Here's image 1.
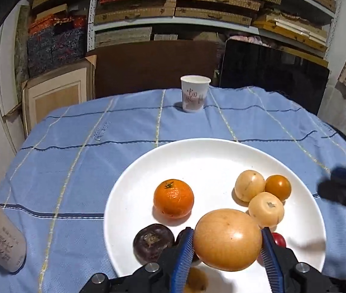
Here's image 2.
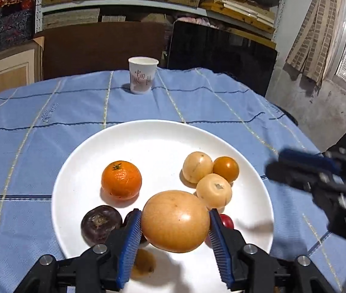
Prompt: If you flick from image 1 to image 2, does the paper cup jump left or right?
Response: left

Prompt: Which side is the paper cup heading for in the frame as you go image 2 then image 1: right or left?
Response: right

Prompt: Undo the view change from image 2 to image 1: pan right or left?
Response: right

